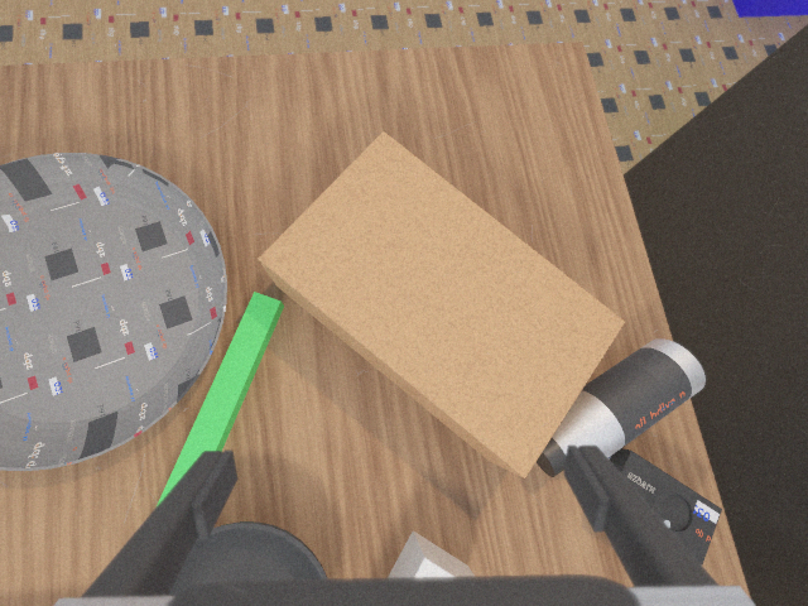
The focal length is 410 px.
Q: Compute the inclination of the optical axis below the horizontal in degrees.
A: 75 degrees
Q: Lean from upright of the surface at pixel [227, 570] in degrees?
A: 87 degrees
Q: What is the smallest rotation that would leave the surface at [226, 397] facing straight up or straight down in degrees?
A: 0 degrees
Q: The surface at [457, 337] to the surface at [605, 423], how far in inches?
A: 5.0 inches
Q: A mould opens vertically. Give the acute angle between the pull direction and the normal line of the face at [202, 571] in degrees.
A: 37 degrees
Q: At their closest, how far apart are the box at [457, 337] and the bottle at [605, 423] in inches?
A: 0.3 inches
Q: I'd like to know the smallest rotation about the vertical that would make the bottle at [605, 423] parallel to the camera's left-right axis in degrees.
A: 30 degrees
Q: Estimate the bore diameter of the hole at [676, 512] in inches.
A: 1.0 inches
